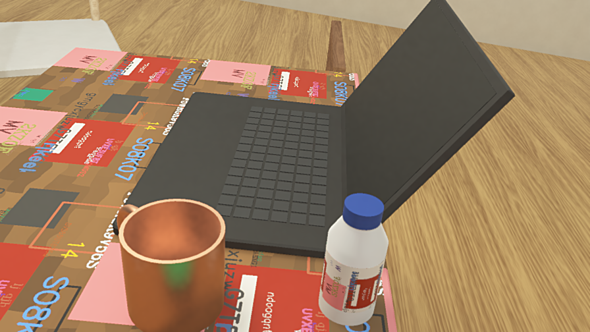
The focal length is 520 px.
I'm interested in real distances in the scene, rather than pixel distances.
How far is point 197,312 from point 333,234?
12.0cm

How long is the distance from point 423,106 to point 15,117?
0.525 metres

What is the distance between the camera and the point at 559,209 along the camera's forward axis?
1829 mm

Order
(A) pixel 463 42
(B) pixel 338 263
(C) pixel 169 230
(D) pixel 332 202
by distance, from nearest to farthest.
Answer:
(B) pixel 338 263 → (C) pixel 169 230 → (A) pixel 463 42 → (D) pixel 332 202

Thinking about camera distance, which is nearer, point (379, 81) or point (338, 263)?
point (338, 263)

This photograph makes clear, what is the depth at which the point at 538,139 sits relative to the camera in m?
2.297

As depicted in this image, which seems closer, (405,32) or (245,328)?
(245,328)

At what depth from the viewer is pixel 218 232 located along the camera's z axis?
1.384 feet

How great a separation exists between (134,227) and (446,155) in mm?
259

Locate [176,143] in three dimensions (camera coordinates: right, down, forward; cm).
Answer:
(-14.5, -2.8, 64.2)

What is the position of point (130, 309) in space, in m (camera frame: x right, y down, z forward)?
(-0.128, 0.112, 0.408)

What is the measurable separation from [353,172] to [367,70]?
2376mm

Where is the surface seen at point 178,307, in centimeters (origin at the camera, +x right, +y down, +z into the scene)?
(-8.7, 10.5, 38.9)

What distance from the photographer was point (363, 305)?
42.0 cm

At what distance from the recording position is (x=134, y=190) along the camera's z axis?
1.801 ft

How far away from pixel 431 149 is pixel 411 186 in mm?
36

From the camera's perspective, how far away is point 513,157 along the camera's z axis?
214.0 centimetres

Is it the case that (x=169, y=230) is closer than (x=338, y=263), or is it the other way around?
(x=338, y=263)

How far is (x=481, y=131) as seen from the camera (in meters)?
2.325

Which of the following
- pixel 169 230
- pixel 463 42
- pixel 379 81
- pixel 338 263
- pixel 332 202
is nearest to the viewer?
pixel 338 263

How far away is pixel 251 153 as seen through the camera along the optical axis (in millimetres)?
635

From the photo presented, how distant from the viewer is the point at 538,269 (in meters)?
1.546
